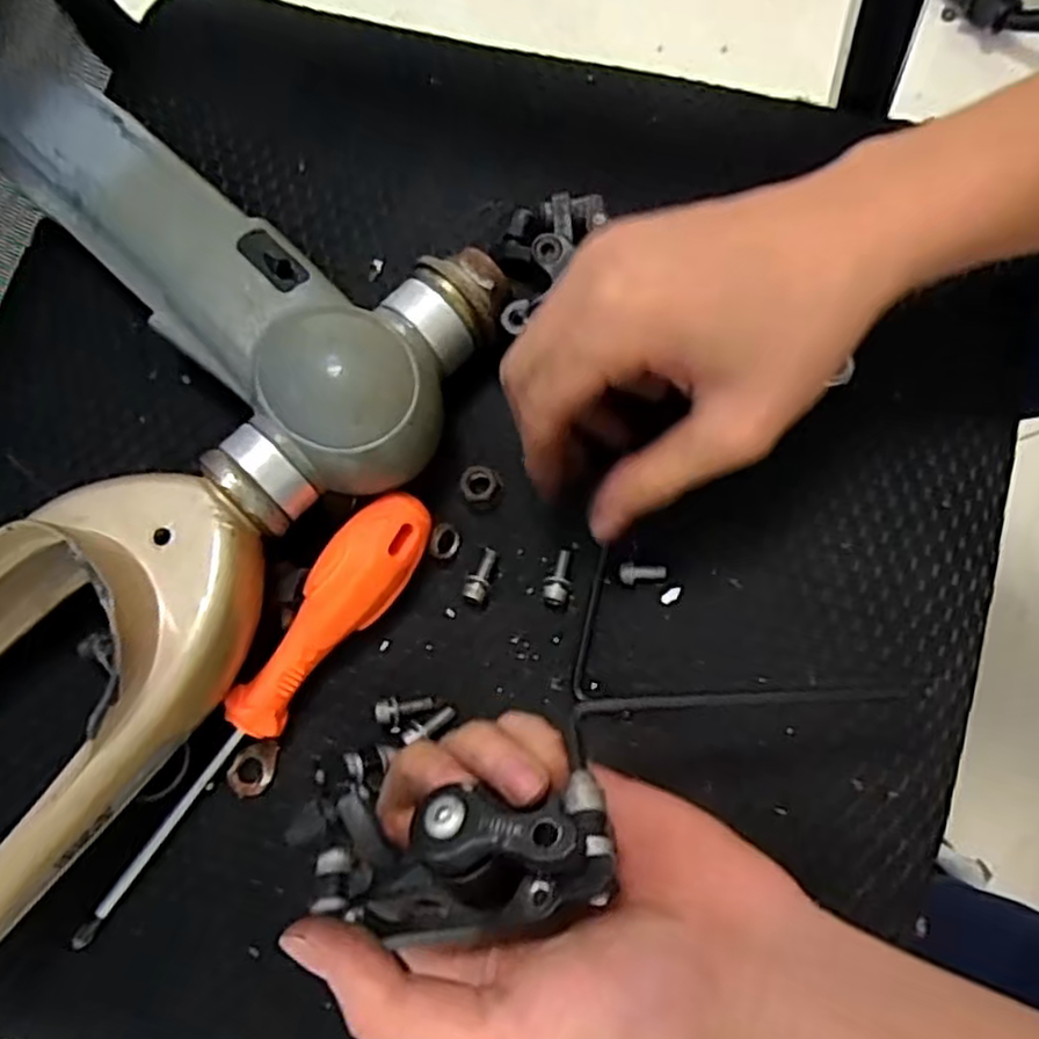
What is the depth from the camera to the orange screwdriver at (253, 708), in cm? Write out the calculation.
Opposite edges: (391, 495), (91, 941)
True size parallel to the image plane ≈ 20.2 cm
Size in pixels = √((391 − 91)² + (941 − 495)²) = 538 px
Focal length ≈ 820 px
Distance from the camera = focal length × true size / size in pixels = 820 × 20.2 / 538 = 30.8 cm
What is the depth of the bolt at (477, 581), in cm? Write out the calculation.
Opposite edges: (488, 547), (472, 606)
True size parallel to the image plane ≈ 2.4 cm
Size in pixels = √((488 − 472)² + (606 − 547)²) = 61 px
Distance from the camera = focal length × true size / size in pixels = 820 × 2.4 / 61 = 32.3 cm
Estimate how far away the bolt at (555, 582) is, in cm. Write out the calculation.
Opposite edges: (561, 549), (559, 609)
True size parallel to the image plane ≈ 2.4 cm
Size in pixels = √((561 − 559)² + (609 − 549)²) = 60 px
Distance from the camera = focal length × true size / size in pixels = 820 × 2.4 / 60 = 32.8 cm
